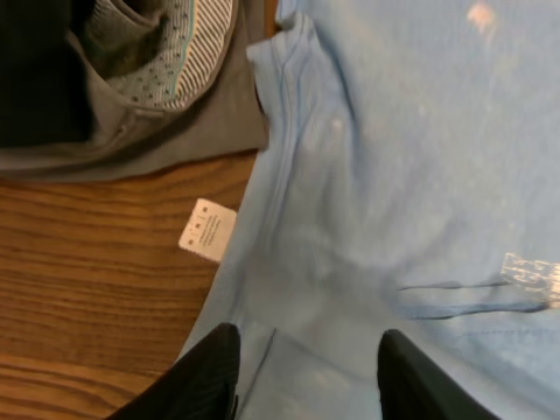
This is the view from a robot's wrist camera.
How far should the jaws open to grab the small white tag? Say it as you would aloud. Answer: two centimetres
What's the distance to the small white tag from the camera position? Say it as you would aloud. Answer: nineteen centimetres
What's the distance to the fabric near <459, 216> from the camera position? Say it as you would aloud. Answer: nineteen centimetres
